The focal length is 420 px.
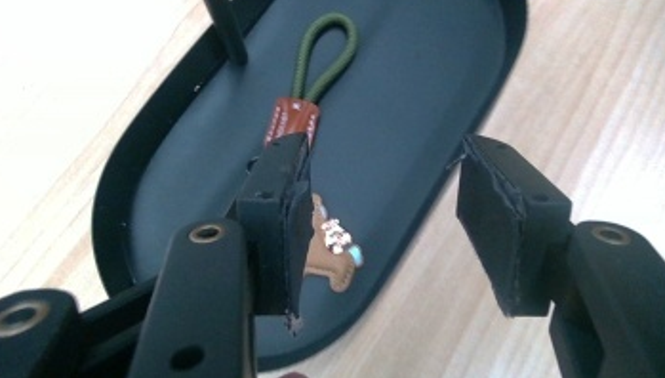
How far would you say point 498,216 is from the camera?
85 mm

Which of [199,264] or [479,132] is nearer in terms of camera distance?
[199,264]

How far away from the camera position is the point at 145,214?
0.787 ft

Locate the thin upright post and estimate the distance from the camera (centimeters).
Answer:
[216,2], 20.3 centimeters

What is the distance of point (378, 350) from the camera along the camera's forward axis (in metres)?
0.23

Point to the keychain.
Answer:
(332, 256)

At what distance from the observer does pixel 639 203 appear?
23.8cm

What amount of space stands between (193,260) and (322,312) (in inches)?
6.67

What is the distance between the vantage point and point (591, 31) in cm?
25.9

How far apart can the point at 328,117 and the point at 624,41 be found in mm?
204

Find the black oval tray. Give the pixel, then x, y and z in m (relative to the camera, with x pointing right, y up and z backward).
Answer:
[490, 31], at (0.104, 0.103, -0.261)

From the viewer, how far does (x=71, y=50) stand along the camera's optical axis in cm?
25.9

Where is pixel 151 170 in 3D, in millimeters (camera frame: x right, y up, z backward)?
(-103, 11, -244)

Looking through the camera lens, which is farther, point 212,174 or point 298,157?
point 212,174

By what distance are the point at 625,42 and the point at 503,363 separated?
0.22m

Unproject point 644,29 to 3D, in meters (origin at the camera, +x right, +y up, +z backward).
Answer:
(0.211, 0.107, -0.260)

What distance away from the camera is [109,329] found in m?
0.07

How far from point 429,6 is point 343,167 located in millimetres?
123

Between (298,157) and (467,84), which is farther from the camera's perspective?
(467,84)

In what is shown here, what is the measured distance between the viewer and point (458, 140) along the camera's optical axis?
248 millimetres
